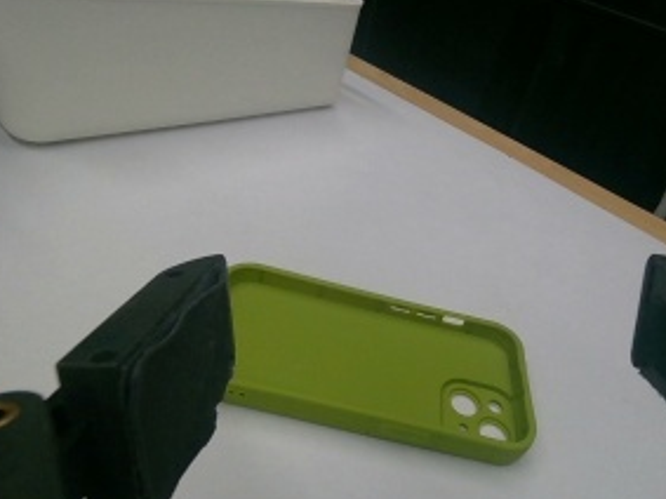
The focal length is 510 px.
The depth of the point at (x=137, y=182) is 32.4 centimetres.
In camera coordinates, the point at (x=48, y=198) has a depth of 29.6 centimetres.
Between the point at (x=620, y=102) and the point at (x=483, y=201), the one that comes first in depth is the point at (x=483, y=201).
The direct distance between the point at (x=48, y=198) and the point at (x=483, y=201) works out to 28.7 centimetres.
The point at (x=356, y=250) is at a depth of 30.8 centimetres.
